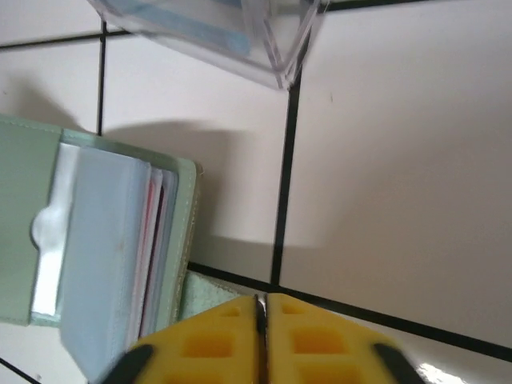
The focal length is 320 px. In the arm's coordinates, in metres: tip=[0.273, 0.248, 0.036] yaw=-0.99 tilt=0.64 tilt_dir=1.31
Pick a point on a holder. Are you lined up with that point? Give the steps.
Holder: at (204, 295)
Where the gripper would land if lowered vertically: (292, 288)
Gap right in the picture: about -0.034 m
Gap up in the picture: about -0.005 m
Picture right, in the arm's axes = (cos(yaw), sin(yaw)) = (cos(-0.99), sin(-0.99)) = (0.549, -0.836)
Picture up, in the arm's axes = (-sin(yaw), cos(yaw)) = (0.836, 0.549)
Move = gap right * picture right + gap up * picture up = -0.034 * (0.549, -0.836) + (-0.005) * (0.836, 0.549) = (-0.023, 0.026) m
Goal = tip + move = (0.273, 0.248) + (-0.023, 0.026) = (0.250, 0.274) m
Length of the move = sqrt((-0.023)^2 + 0.026^2) = 0.035 m
Lined up (within 0.02 m)? 0.035 >= 0.02, so no
